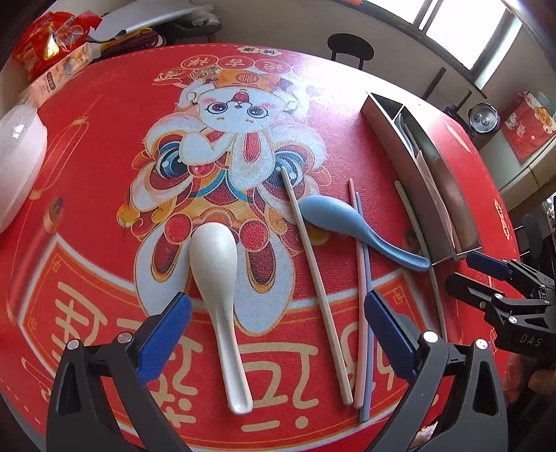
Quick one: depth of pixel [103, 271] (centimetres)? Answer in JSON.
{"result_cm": 13.8}

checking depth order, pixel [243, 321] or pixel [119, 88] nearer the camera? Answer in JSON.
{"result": "pixel [243, 321]"}

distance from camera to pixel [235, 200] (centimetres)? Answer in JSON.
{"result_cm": 18.9}

